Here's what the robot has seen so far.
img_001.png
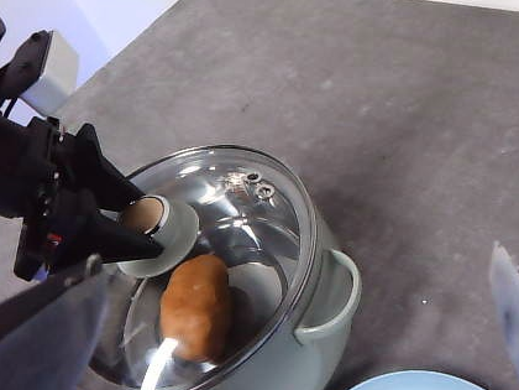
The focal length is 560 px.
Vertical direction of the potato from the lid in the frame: down
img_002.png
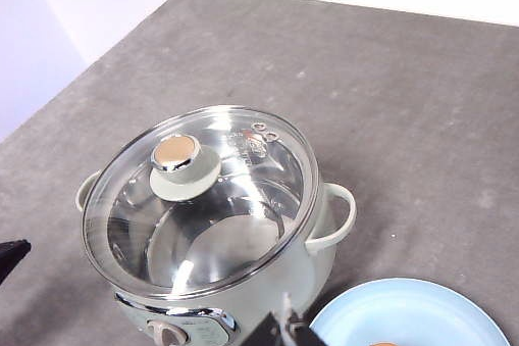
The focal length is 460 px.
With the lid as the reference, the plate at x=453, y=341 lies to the right in the picture.
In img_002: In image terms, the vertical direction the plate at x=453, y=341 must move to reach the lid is up.
